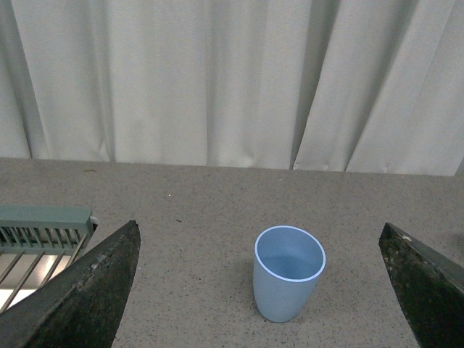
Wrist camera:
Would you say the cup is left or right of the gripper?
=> Right.
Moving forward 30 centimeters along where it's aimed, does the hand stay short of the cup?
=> Nope.
